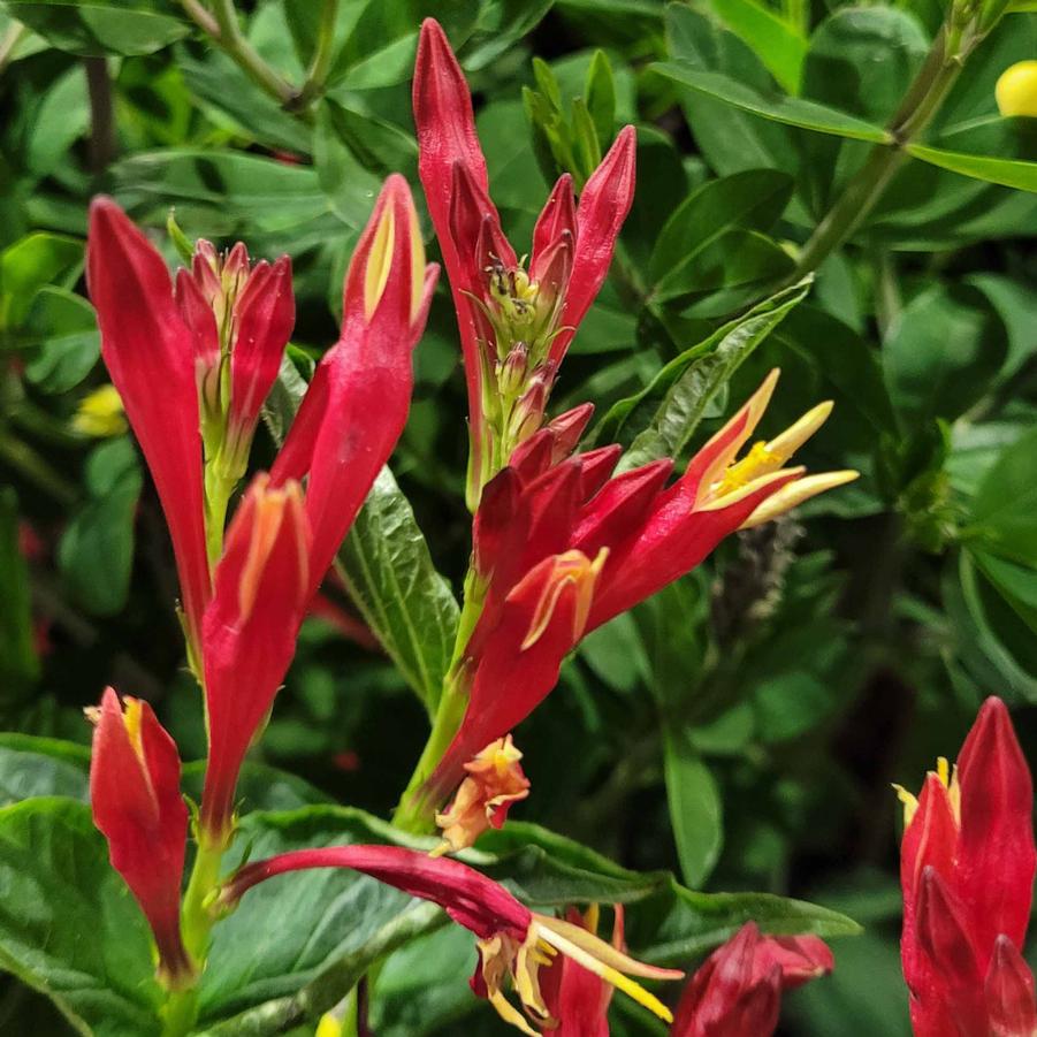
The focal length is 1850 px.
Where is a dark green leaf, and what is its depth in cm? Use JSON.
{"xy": [774, 105], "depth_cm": 19.5}
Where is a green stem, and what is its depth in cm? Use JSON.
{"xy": [882, 159], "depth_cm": 20.7}
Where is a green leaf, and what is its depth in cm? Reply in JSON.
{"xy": [363, 914], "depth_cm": 18.7}
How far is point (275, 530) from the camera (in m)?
0.152
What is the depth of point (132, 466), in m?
0.262
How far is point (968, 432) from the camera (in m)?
0.253
